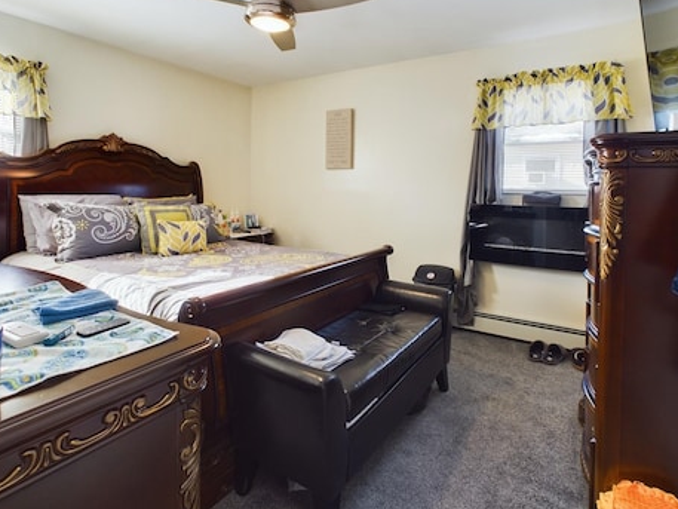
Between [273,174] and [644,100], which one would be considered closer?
[644,100]

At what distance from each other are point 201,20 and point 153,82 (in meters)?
1.15

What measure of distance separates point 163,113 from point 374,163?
2.09 meters

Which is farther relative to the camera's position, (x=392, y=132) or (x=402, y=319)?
(x=392, y=132)

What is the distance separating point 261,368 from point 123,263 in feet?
5.38

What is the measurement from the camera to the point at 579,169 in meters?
3.59

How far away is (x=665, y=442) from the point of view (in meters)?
1.27

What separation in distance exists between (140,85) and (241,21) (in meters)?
1.32

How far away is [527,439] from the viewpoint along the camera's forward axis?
2.27 m

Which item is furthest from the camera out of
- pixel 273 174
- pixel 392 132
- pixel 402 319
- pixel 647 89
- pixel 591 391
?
pixel 273 174

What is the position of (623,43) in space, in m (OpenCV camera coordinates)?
(2.12, -1.55, 3.37)

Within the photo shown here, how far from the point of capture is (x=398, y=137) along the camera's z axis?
439 centimetres

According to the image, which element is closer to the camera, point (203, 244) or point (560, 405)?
point (560, 405)

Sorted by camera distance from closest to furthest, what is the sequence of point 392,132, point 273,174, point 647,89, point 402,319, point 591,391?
point 591,391
point 402,319
point 647,89
point 392,132
point 273,174

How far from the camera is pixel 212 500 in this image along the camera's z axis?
1.79 metres

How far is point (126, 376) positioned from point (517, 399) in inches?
103

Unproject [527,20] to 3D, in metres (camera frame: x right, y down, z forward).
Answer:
(1.39, -1.71, 3.36)

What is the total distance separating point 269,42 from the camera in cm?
386

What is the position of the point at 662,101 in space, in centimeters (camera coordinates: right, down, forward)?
(156, -73, 216)

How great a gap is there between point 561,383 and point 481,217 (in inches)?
60.2

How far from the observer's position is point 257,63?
442 cm

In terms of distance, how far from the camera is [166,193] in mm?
4277

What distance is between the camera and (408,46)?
3.93 meters
